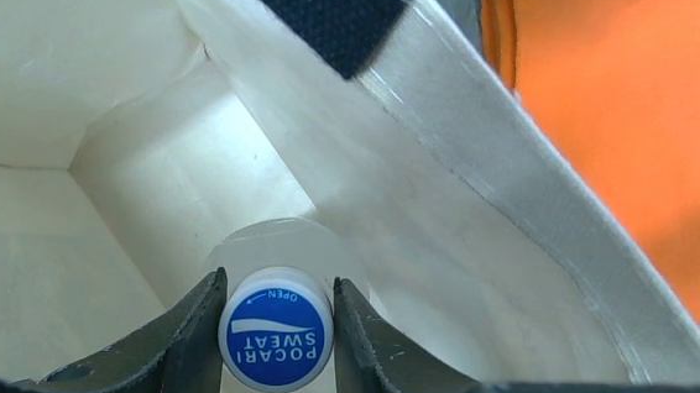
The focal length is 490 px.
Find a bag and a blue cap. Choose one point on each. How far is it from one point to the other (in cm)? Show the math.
Bag: at (119, 108), depth ≈ 29.5 cm
Blue cap: at (275, 325), depth ≈ 12.5 cm
Difference in the image plane ≈ 14.4 cm
Depth difference = 29.5 − 12.5 = 17.0 cm
Straight-line distance = √(difference in the image plane² + depth difference²) = √(14.4² + 17.0²) = 22.3 cm
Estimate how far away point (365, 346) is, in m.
0.09
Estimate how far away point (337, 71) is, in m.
0.09
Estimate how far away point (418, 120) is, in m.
0.09
